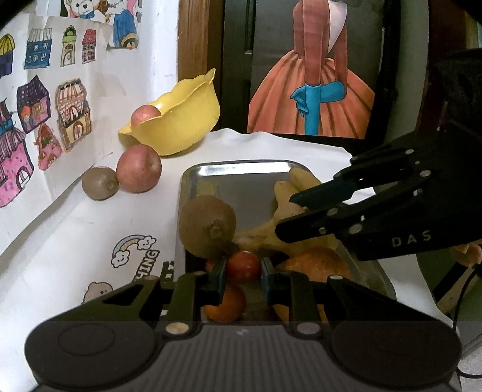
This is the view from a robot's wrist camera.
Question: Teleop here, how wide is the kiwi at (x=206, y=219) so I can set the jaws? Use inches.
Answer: 2.0 in

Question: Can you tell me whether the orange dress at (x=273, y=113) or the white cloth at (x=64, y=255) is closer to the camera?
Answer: the white cloth

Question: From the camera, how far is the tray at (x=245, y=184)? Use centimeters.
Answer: 34.4 cm

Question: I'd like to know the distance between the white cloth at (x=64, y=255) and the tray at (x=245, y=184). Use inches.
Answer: 10.9 in

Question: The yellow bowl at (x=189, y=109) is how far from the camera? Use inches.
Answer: 13.1 in

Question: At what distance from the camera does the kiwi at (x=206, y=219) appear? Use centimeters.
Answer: 18.1 cm

